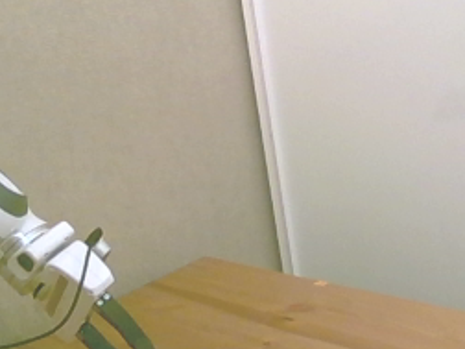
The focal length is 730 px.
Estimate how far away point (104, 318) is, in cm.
90.4
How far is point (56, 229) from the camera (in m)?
0.89
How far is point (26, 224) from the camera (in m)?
0.93
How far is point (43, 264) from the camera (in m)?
0.88
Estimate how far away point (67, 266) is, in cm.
86.5
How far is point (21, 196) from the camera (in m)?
0.88
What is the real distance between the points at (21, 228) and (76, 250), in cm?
9.2
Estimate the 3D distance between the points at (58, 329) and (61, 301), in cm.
7.9
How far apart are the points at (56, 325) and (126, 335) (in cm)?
14.6
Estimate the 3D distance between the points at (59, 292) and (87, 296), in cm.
6.3
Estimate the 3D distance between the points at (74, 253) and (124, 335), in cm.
11.8
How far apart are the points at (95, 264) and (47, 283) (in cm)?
8.8
